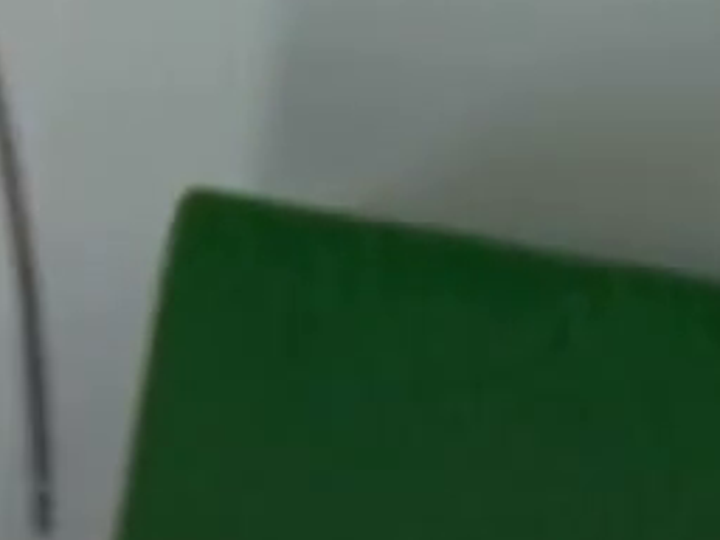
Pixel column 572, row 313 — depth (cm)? Around 9.5 cm.
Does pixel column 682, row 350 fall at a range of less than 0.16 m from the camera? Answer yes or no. Yes.
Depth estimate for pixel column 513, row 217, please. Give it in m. Around 0.143 m.
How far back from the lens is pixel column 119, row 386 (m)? Around 0.146 m.
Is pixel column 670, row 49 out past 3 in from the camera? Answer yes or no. Yes.
